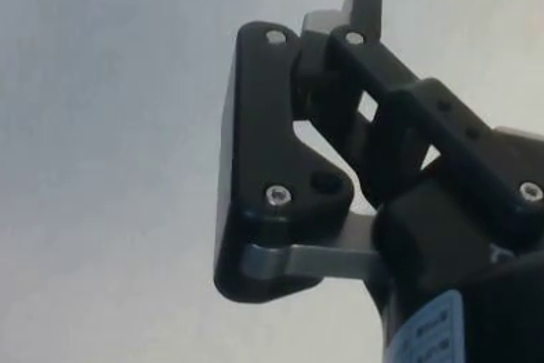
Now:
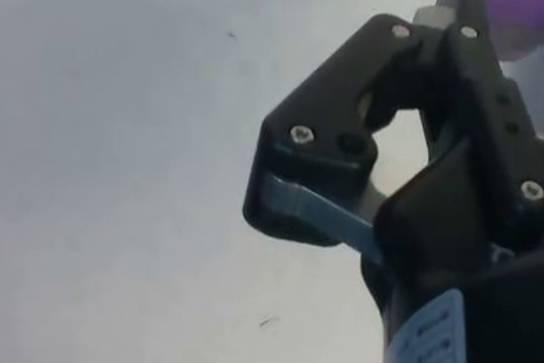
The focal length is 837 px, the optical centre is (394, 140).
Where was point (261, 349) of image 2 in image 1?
out of view
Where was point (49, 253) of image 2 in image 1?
[95, 303]
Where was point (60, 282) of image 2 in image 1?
[102, 333]
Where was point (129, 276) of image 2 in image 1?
[177, 332]
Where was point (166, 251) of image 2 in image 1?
[222, 310]
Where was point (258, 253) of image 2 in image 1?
[321, 319]
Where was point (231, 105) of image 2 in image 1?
hidden
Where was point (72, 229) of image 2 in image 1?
[125, 282]
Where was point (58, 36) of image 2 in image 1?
[147, 87]
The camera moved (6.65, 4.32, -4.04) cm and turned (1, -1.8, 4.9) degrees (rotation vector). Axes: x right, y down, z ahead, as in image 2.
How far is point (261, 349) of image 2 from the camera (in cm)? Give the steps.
Match in image 1: out of view, so can't triangulate
Depth ~ 57.8 cm
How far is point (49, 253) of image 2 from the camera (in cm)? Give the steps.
Match in image 1: (95, 303)
Lens distortion: small
Without the rotation = (95, 303) rotated by (-1, 1.8, -4.9) degrees = (139, 340)
Disparity in x = 139 - 49 = 90 px
Pixels from centre = 139 - 394 = -255 px
Depth = (focal length * move right - pixels from centre * move ahead) / disparity = (837 * 6.65 - (-255) * (-4.04)) / 90 = (5566.05 - 1030.2) / 90 = 4535.85 / 90 = 50.4 cm
